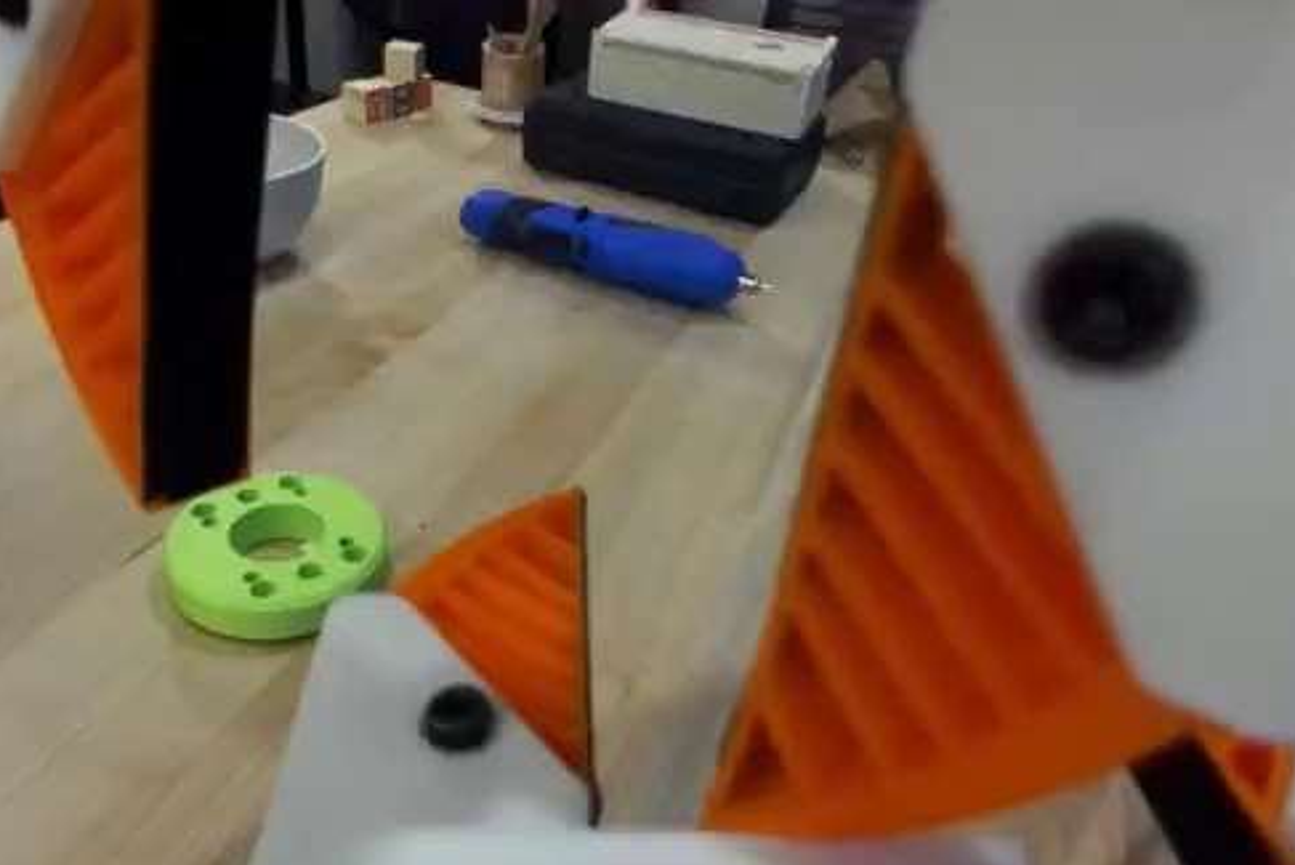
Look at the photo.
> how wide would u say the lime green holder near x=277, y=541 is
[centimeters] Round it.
About 8 centimeters
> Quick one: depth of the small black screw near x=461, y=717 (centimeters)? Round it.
About 12 centimeters
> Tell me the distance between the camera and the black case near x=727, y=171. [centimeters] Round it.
About 77 centimeters
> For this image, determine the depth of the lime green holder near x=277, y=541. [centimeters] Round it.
About 42 centimeters
